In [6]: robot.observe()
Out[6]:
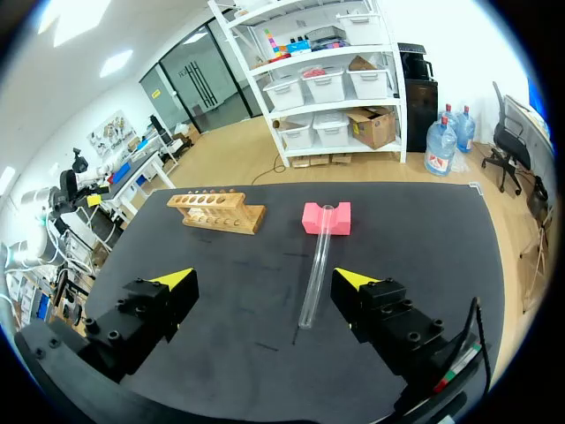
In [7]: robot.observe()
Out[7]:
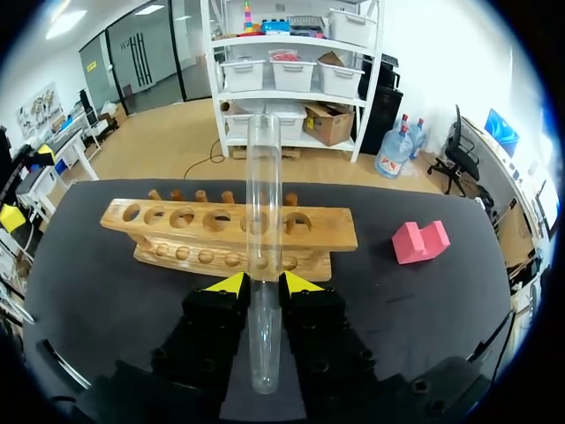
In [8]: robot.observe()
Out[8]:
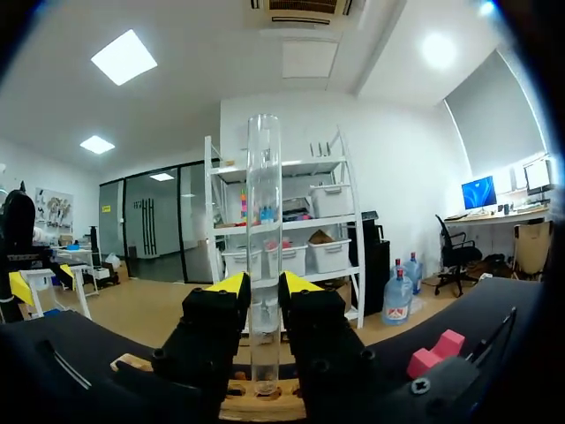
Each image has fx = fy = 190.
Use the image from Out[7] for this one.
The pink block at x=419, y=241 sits 17 cm from the camera.
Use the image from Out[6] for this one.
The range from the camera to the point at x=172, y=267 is 39 cm.
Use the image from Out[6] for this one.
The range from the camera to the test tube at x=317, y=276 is 26 cm.
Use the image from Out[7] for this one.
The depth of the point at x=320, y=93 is 110 cm.
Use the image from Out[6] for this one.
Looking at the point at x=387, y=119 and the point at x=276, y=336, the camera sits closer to the point at x=276, y=336.
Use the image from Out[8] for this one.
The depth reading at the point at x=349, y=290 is 134 cm.
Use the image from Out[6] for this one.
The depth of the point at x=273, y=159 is 206 cm.
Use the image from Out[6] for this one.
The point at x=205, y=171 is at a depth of 255 cm.
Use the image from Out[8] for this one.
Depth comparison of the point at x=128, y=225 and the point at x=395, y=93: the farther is the point at x=128, y=225.
